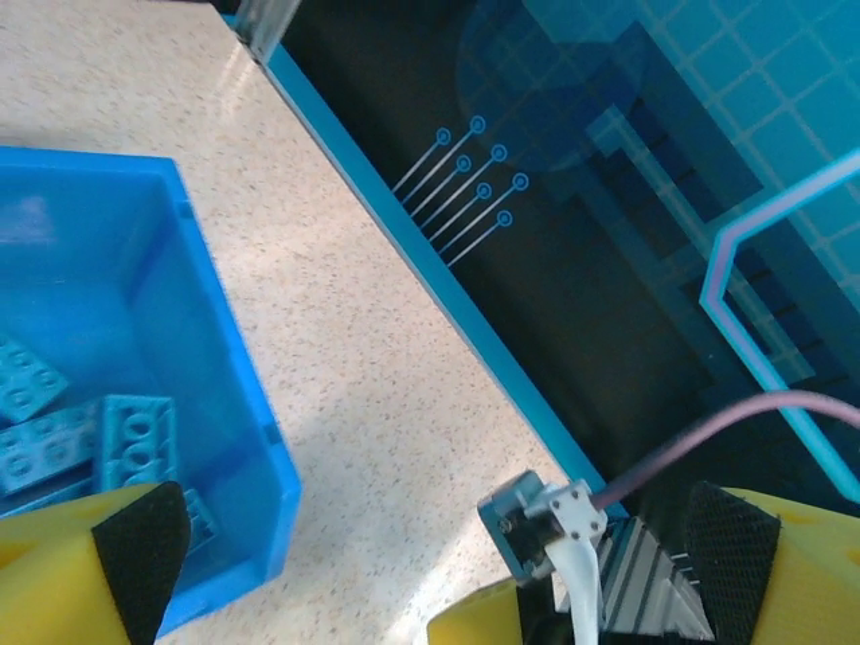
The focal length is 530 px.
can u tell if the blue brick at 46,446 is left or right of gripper Pretty sure it's left.
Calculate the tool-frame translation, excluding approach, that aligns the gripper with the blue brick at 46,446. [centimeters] It's 20.9 cm to the left and 11.2 cm down.
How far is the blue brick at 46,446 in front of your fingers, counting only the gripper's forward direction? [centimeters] Something like 14.4 cm.
